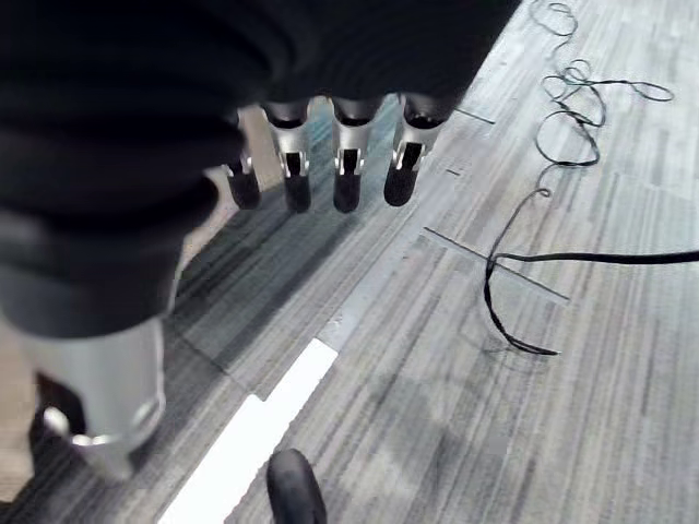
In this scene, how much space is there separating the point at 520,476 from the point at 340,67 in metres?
0.612

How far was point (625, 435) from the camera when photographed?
0.545 metres

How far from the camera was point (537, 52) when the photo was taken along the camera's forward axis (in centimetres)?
113.3

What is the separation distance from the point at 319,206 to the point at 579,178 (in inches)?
25.51

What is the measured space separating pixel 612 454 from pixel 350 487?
40.9 centimetres

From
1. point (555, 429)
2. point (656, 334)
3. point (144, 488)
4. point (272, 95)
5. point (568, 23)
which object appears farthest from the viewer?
point (568, 23)

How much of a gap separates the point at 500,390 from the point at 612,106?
3.216 feet

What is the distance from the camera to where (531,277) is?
68.9 cm

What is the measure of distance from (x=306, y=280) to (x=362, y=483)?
1.144ft

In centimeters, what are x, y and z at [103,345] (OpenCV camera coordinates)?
(-5.3, 1.4, 7.7)

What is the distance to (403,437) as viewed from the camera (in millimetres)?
526

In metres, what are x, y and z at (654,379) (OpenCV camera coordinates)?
(0.543, 0.170, 0.593)

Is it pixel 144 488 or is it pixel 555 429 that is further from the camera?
pixel 555 429

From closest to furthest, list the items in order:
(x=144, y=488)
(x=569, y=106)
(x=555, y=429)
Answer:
(x=144, y=488), (x=555, y=429), (x=569, y=106)

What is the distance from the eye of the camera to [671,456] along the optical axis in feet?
1.737

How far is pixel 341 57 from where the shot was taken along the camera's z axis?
6.8 centimetres

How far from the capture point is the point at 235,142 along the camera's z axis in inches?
2.84

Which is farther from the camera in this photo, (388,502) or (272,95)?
(388,502)

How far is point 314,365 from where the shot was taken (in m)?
0.574

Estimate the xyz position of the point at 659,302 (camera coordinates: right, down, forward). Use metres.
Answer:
(0.625, 0.042, 0.673)

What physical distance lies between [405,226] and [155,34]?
2.329ft

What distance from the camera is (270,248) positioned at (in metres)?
0.685

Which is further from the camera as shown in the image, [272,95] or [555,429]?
[555,429]
